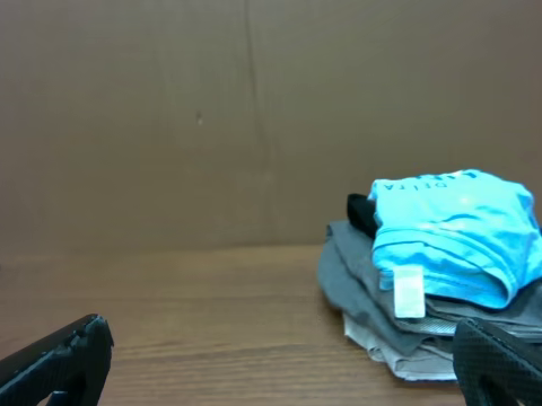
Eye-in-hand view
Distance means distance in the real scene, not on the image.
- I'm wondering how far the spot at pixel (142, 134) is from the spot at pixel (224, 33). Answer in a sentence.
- The 3D distance between the spot at pixel (224, 33) and the spot at pixel (142, 134) comes to 22.2 centimeters.
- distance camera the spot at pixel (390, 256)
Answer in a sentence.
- Along the camera's viewing axis, the spot at pixel (390, 256) is 36.6 centimeters out.
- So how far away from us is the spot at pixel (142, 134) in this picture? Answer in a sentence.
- The spot at pixel (142, 134) lies at roughly 64.1 centimeters from the camera.
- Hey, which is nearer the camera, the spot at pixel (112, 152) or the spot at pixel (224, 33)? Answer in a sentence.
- Comparing the spot at pixel (112, 152) with the spot at pixel (224, 33), the nearer to the camera is the spot at pixel (224, 33).
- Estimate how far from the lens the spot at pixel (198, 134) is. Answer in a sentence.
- The picture puts the spot at pixel (198, 134) at a depth of 63.1 centimeters.
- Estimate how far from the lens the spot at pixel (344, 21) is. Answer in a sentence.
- In this image, the depth of the spot at pixel (344, 21) is roughly 53.5 centimeters.
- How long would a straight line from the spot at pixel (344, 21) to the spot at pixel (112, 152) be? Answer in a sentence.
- The vector from the spot at pixel (344, 21) to the spot at pixel (112, 152) has a length of 45.0 centimeters.
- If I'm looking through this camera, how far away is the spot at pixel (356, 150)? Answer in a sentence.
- In camera coordinates, the spot at pixel (356, 150) has a depth of 61.1 centimeters.
